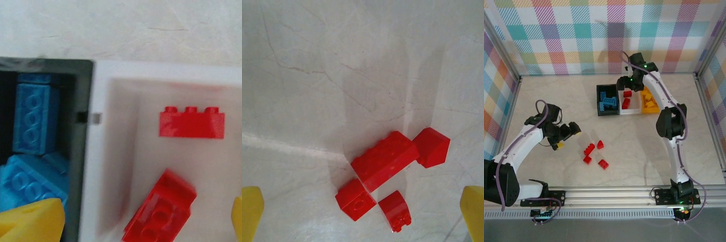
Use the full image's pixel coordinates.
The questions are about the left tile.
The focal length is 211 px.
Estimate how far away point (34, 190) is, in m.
0.169
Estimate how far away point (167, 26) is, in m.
0.192
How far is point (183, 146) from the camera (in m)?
0.191
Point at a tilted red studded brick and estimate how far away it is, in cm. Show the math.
Pixel: (159, 214)
Edge pixels: (143, 203), (180, 228)
Size in pixels = √((180 - 143)² + (228 - 203)²) = 45 px
Real size ≈ 3.2 cm
Distance = focal length · real size / size in pixels = 211 · 3.2 / 45 = 15.0 cm
